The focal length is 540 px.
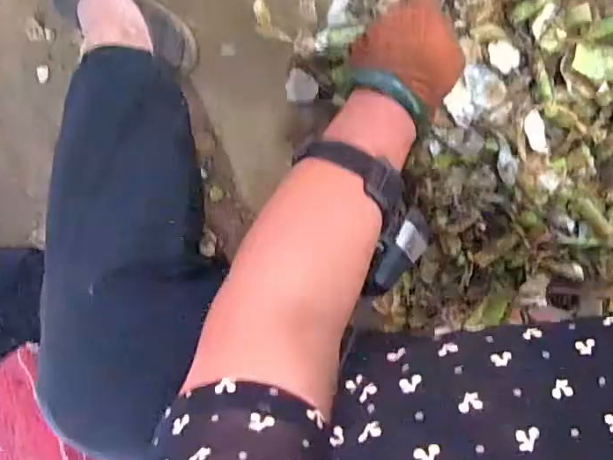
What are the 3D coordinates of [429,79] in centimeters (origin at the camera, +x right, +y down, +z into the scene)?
(9.0, -11.1, 38.2)

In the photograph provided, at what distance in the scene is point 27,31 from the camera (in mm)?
619

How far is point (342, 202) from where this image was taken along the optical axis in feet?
1.034

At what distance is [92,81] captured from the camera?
17.79 inches

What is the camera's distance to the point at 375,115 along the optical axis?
0.370 meters

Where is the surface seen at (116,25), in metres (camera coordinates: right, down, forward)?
(-0.194, -0.187, 0.481)

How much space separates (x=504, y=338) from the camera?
0.228 m

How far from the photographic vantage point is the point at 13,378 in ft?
1.588

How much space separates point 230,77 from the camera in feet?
1.879

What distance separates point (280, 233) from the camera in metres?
0.287

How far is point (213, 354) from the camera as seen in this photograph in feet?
0.863
